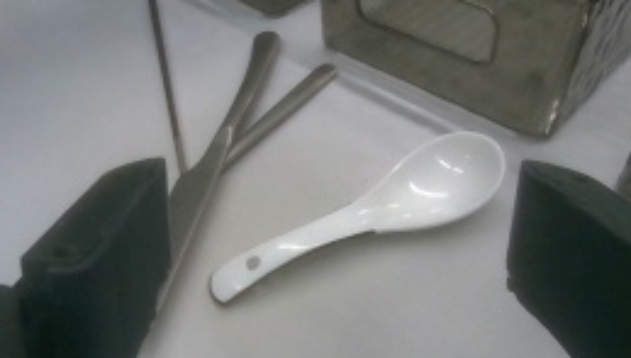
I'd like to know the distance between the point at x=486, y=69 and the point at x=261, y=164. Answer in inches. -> Best guess: 4.7 inches.
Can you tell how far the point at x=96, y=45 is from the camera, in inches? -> Approximately 14.1 inches.
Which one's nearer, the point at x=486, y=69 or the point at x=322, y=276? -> That's the point at x=322, y=276.
